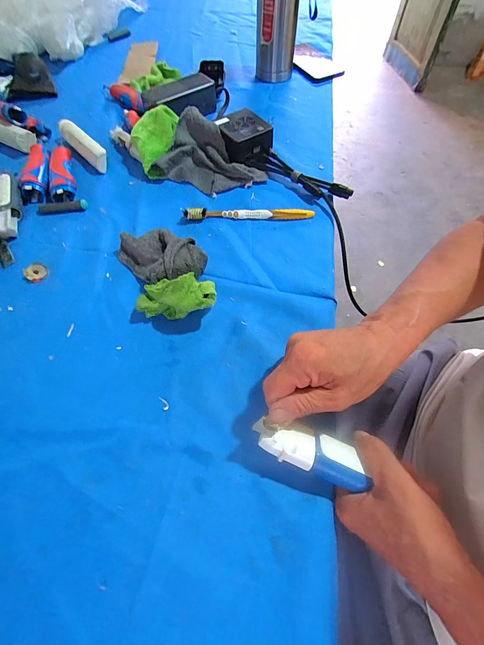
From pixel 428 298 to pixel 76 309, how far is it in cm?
37.6

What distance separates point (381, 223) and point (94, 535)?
139.0cm

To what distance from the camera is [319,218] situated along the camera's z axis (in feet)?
1.417

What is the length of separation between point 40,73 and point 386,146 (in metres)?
1.520

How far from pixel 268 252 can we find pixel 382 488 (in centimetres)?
29.1

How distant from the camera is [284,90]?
0.616 metres

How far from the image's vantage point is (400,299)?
277mm

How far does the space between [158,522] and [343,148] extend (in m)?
1.743

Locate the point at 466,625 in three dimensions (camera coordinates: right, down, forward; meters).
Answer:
(0.139, 0.187, 0.186)

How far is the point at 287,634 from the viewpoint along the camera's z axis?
22.1 centimetres

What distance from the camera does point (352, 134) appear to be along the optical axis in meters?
1.579

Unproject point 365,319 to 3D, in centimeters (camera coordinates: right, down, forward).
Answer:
(11.7, -0.3, 28.5)

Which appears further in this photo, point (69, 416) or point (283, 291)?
point (283, 291)

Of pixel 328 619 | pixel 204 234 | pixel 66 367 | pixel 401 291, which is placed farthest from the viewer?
pixel 204 234

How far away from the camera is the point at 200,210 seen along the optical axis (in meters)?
0.422

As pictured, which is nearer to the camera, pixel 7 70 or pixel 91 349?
pixel 91 349

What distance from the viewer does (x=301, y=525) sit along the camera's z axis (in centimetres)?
25.5

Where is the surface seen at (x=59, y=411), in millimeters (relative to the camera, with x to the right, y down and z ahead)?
(-184, 90, 303)

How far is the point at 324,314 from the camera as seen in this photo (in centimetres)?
35.7

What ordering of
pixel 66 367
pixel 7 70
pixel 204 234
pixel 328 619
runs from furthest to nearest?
pixel 7 70 → pixel 204 234 → pixel 66 367 → pixel 328 619

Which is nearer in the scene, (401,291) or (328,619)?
(328,619)

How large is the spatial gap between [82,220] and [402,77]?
221.1cm

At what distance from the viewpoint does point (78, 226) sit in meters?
0.429
